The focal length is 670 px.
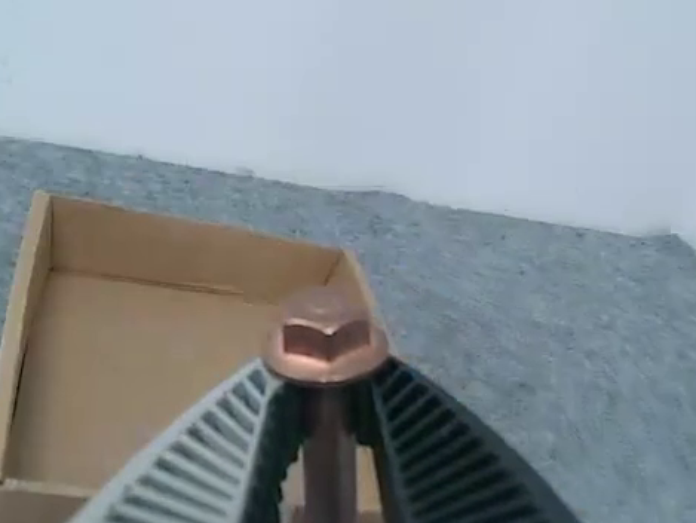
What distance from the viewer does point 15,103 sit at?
0.486 m

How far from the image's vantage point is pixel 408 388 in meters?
0.109

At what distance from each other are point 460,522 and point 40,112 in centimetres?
49.2

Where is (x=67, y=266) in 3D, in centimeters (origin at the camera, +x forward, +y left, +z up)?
(41.2, 16.7, -0.3)

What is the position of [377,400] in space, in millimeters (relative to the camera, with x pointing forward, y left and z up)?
(109, -5, -23)

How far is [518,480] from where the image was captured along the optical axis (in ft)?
0.283

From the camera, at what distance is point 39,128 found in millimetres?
499

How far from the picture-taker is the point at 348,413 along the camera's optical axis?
4.65 inches

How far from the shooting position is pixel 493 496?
85 mm

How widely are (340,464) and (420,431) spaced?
0.030 metres

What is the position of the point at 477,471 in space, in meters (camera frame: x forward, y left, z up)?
(0.090, -0.018, -0.029)

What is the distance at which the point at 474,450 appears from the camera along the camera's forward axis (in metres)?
0.093

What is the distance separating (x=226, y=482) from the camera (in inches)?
3.58

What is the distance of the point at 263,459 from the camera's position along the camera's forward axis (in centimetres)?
9.6
